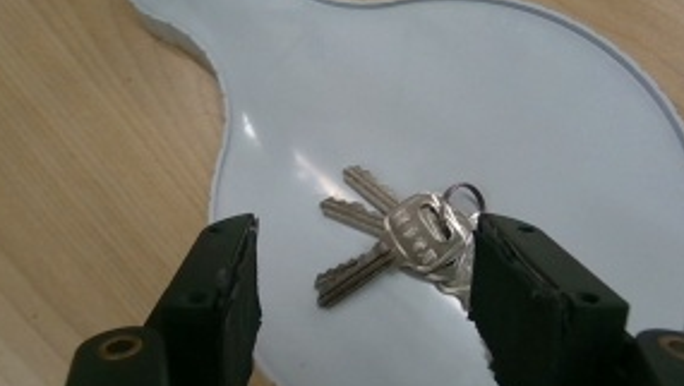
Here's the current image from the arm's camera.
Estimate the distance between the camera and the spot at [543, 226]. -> The depth of the spot at [543, 226] is 0.181 m.
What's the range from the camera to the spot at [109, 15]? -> From the lens, the spot at [109, 15] is about 0.228 m away.
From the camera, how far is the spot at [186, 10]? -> Along the camera's viewing axis, the spot at [186, 10] is 0.212 m out.
